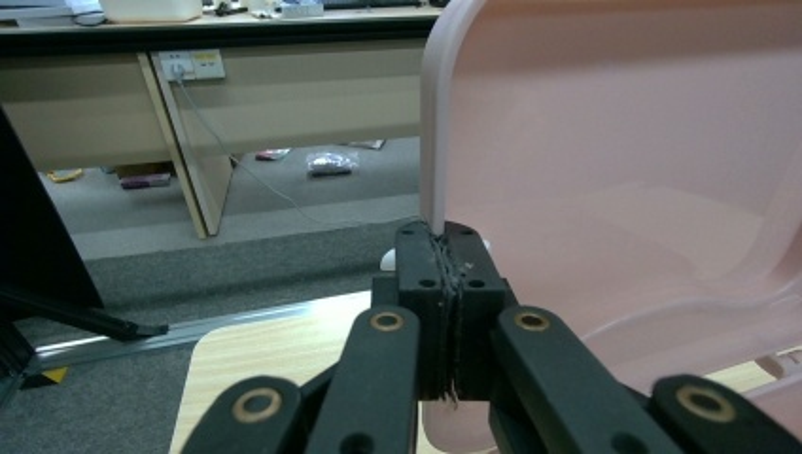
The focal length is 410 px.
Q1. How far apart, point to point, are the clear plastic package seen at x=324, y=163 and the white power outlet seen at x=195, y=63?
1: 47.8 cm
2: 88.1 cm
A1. 2

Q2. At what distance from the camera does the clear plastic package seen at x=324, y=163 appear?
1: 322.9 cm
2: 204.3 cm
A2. 2

